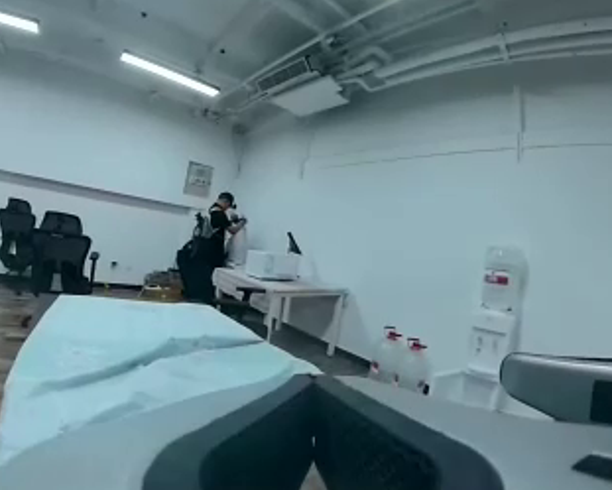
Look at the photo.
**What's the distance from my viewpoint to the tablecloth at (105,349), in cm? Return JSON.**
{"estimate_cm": 75.2}

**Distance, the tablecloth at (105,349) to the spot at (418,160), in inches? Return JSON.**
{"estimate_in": 108.8}

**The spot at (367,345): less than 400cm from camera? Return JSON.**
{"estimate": true}

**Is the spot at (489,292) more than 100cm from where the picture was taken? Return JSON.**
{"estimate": true}

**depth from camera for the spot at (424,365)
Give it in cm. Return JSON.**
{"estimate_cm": 207.4}

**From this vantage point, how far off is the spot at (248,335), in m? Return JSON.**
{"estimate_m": 1.118}

